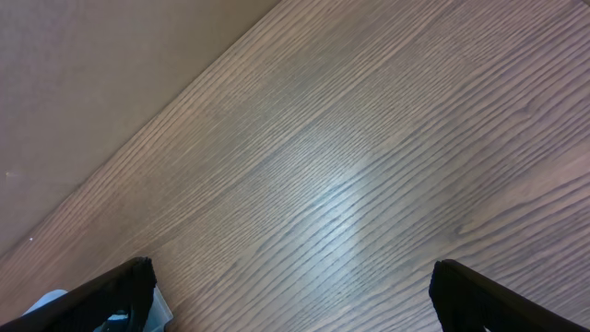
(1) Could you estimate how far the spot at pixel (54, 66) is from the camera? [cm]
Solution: 32.5 centimetres
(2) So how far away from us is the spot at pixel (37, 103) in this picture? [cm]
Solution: 34.8 centimetres
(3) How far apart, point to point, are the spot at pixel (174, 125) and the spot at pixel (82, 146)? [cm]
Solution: 13.4 centimetres
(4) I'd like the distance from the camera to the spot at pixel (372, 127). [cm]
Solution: 37.1 centimetres
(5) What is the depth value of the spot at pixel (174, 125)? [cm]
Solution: 45.3 centimetres
